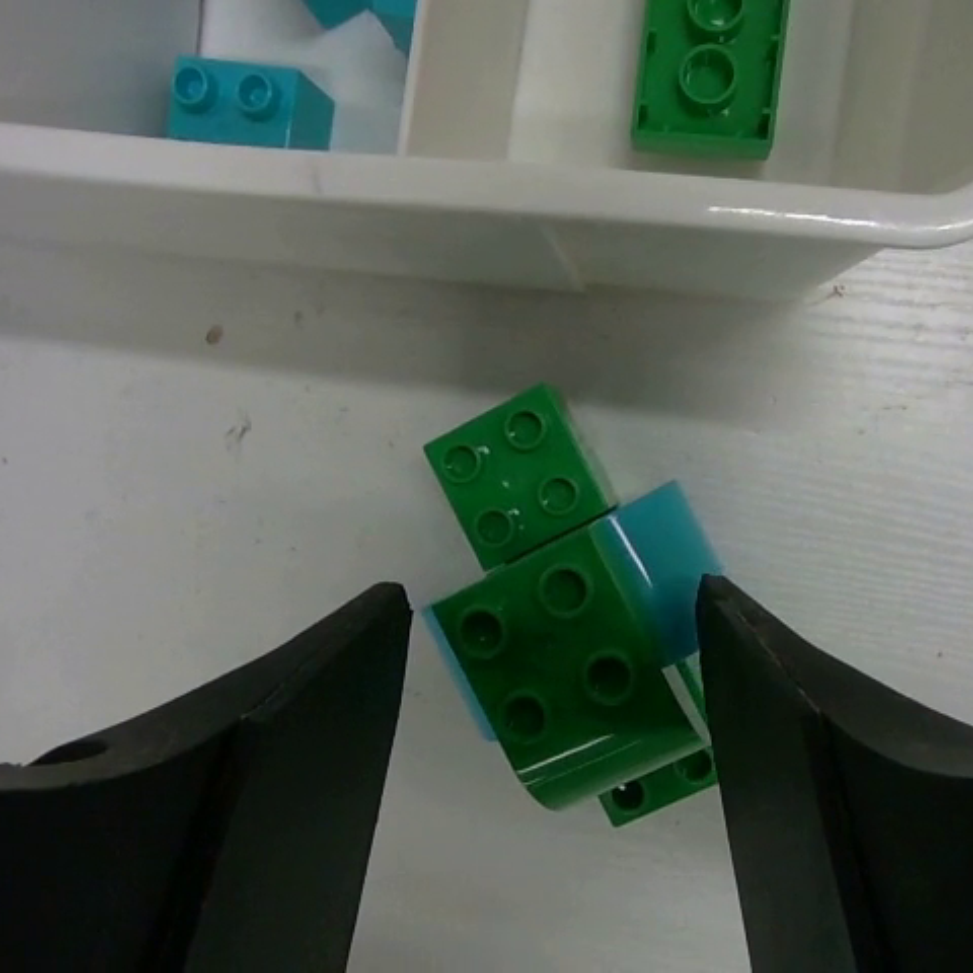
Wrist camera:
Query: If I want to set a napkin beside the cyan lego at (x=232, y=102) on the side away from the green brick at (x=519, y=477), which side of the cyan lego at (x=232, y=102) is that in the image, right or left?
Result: Left
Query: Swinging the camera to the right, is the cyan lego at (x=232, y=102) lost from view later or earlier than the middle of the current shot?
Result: Earlier
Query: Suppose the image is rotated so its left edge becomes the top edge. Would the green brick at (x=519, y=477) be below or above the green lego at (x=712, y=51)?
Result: Above
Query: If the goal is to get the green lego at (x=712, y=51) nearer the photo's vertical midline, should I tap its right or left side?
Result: Right
